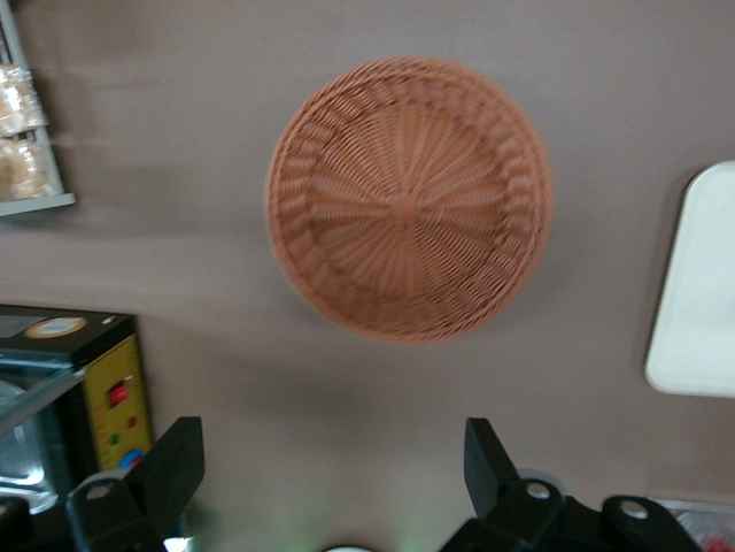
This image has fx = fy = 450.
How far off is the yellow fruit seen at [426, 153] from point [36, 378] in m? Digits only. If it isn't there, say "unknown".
unknown
What depth would a depth sensor at the camera report for the basket seen at [408, 201] in m? Digits only. If it isn't there, say "unknown".
0.498
